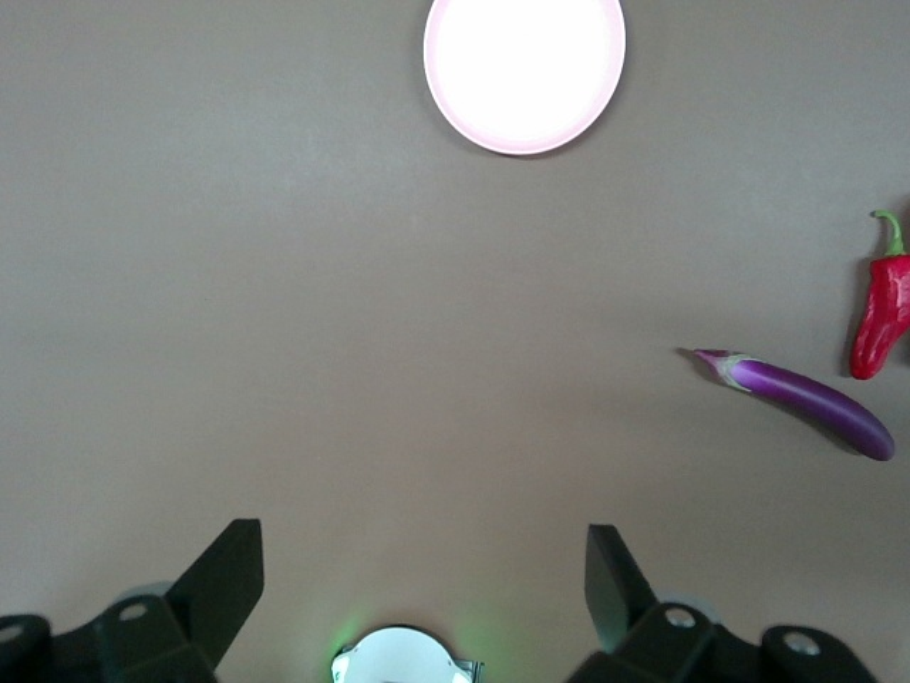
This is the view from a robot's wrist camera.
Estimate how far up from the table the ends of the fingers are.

~48 centimetres

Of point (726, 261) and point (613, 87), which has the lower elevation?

point (726, 261)

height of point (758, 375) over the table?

~4 centimetres

